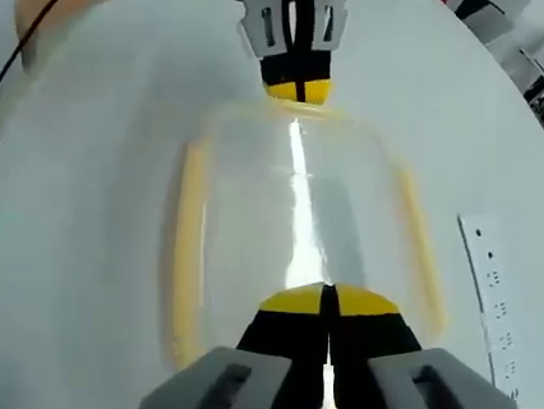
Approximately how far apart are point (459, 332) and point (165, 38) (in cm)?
50.9

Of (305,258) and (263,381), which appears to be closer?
(263,381)

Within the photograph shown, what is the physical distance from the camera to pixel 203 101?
0.270 metres

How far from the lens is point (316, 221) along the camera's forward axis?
0.237 m

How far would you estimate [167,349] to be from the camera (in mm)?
170

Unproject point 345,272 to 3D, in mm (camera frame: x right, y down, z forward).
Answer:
(61, 60, 221)

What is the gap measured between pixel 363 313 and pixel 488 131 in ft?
1.664

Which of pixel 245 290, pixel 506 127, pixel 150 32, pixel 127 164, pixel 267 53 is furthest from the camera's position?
pixel 506 127

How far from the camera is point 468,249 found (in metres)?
0.253

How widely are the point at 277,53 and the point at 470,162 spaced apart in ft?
1.104

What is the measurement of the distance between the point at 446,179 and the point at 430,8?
36.16 inches

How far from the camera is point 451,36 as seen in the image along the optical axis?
0.592 m

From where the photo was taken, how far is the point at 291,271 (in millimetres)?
214

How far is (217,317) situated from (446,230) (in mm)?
252

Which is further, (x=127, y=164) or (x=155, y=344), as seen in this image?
(x=127, y=164)

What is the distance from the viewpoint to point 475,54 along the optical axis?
23.04 inches

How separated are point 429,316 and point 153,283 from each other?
0.799ft

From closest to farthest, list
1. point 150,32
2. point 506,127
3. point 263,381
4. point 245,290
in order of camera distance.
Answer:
point 263,381 < point 245,290 < point 150,32 < point 506,127

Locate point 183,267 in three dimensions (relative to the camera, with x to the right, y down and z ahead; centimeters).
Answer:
(-7.0, 5.0, 20.0)

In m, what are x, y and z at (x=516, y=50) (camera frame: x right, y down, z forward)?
(2.362, -1.482, 1.496)

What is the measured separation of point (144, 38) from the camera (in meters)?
0.299

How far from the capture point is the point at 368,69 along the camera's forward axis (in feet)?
1.190

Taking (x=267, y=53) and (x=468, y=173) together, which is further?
(x=468, y=173)
